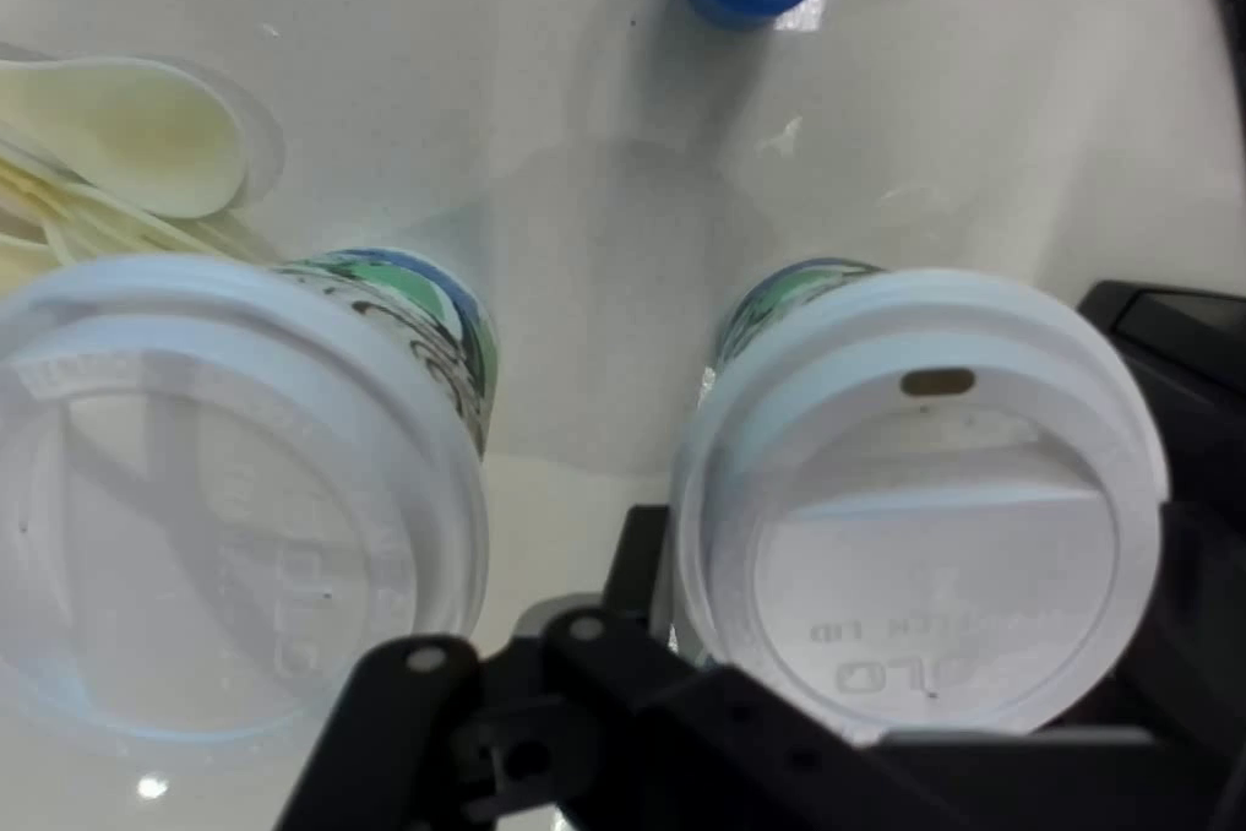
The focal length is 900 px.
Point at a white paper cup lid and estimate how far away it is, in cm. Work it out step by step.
Position in the image: (935, 530)
Edge pixels: (676, 503), (1160, 509)
Size in the image = √((1160 - 676)² + (509 - 503)²) = 484 px
Actual size ≈ 8.3 cm
Distance from the camera = focal length × actual size / size in the image = 900 × 8.3 / 484 = 15.4 cm
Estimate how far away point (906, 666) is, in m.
0.162
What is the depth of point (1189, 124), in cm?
25.6
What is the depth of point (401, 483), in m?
0.141
